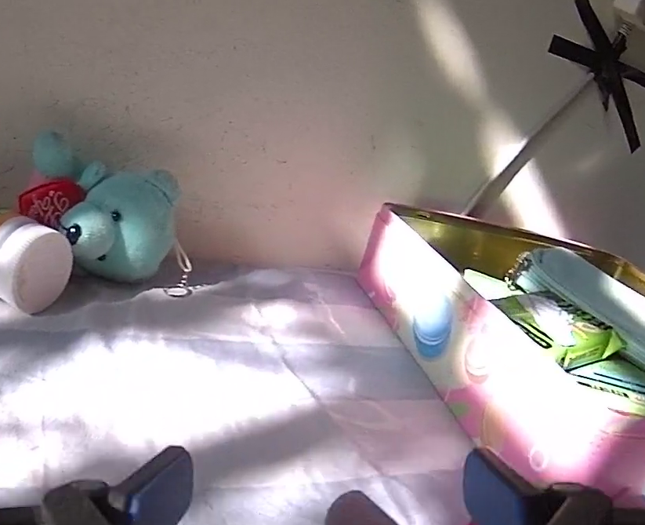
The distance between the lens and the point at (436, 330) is 37 centimeters.
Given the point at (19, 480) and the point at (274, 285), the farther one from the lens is the point at (274, 285).
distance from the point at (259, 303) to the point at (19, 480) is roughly 23 centimeters
